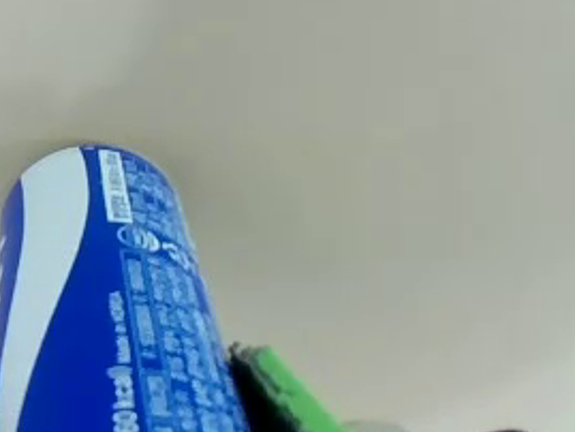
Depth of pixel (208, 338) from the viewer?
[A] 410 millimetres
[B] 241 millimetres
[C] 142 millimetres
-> [C] 142 millimetres
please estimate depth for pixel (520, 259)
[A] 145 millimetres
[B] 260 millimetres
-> [B] 260 millimetres
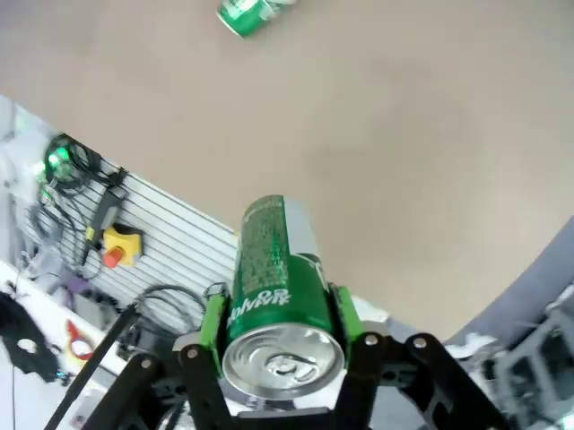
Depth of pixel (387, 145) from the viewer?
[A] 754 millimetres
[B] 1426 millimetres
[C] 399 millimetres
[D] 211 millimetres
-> [C] 399 millimetres
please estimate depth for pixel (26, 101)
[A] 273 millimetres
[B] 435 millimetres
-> [B] 435 millimetres
